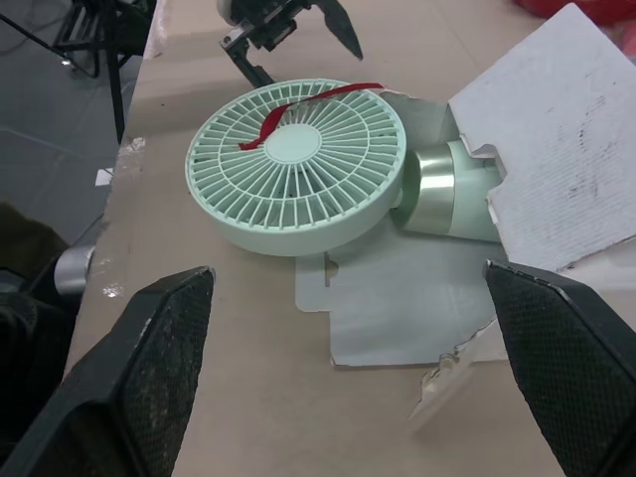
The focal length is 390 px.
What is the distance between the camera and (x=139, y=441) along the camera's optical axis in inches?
2.38

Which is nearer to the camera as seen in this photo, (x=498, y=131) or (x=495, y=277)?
(x=495, y=277)

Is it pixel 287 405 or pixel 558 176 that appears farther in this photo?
pixel 287 405

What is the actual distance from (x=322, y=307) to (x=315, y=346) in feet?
0.091

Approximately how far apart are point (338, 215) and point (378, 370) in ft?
0.324

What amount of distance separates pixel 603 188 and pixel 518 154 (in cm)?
5.4

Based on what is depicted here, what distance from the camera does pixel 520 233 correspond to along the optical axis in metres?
0.191

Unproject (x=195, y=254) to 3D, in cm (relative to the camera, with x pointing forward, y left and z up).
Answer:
(29.8, 9.4, -1.2)

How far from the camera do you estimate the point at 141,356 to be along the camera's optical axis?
0.062 m

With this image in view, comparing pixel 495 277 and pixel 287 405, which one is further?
pixel 287 405

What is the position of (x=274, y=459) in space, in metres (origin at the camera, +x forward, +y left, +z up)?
(0.212, 0.024, -0.121)

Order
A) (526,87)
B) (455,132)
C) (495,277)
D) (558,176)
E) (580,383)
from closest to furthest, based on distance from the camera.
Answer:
(580,383) → (495,277) → (558,176) → (526,87) → (455,132)

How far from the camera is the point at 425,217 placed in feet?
0.853

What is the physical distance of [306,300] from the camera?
0.270 metres

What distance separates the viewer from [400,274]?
27.8 centimetres

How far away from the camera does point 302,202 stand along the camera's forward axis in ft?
0.749

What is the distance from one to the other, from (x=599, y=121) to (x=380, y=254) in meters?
0.154

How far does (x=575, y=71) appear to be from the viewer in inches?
7.73

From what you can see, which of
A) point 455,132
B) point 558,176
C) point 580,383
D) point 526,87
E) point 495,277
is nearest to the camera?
point 580,383

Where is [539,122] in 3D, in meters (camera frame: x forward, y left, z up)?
(0.205, -0.118, 0.062)

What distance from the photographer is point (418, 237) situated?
11.63 inches

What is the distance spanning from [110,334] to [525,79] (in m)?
0.244

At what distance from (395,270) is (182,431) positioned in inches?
8.66
